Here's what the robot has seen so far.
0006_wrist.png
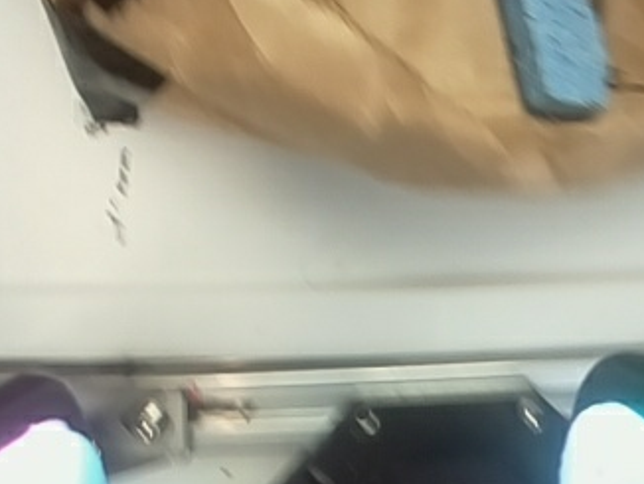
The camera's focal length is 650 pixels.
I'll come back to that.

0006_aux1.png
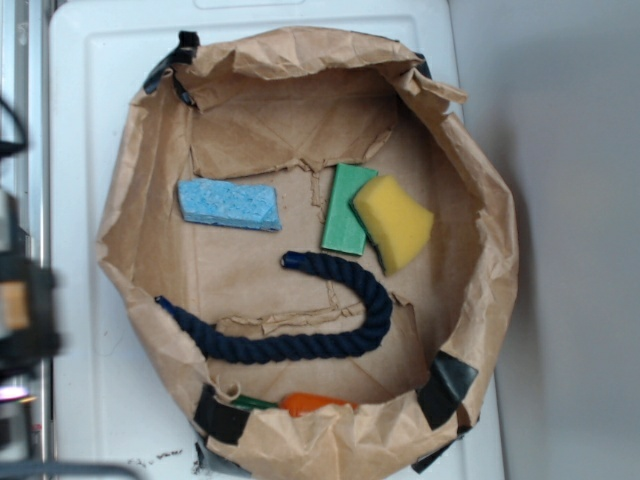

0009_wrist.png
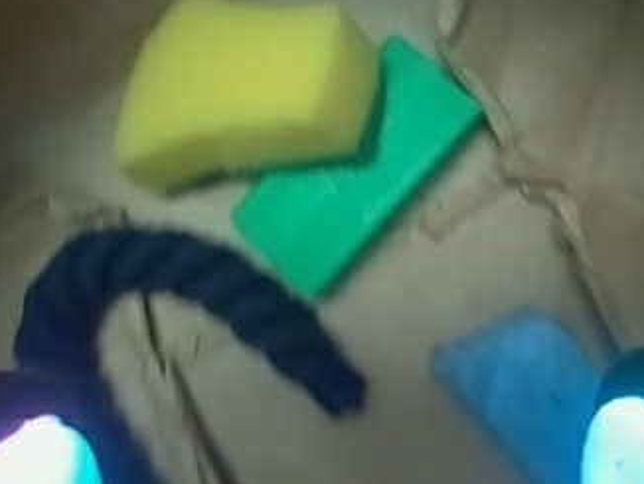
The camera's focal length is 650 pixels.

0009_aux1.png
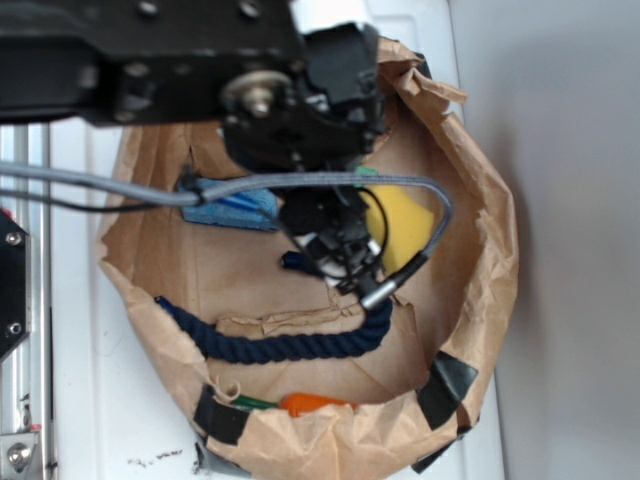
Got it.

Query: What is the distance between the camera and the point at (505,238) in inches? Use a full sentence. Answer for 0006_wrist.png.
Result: The z-distance from the camera to the point at (505,238) is 10.0 in.
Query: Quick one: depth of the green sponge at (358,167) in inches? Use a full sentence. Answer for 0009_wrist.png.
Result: From the lens, the green sponge at (358,167) is about 6.0 in away.
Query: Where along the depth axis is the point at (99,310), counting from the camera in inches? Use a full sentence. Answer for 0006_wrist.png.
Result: From where the picture was taken, the point at (99,310) is about 10.3 in away.
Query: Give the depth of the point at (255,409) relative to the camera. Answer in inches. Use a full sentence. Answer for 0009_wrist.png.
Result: The estimated depth of the point at (255,409) from the camera is 6.6 in.
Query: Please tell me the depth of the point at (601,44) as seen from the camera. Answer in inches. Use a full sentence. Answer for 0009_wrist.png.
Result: The depth of the point at (601,44) is 6.2 in.
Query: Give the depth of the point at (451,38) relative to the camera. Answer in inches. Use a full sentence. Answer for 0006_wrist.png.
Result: The point at (451,38) appears at a camera distance of 9.6 in.
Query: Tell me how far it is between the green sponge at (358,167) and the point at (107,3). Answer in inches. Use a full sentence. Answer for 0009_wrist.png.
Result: The Euclidean distance from the green sponge at (358,167) to the point at (107,3) measures 3.0 in.
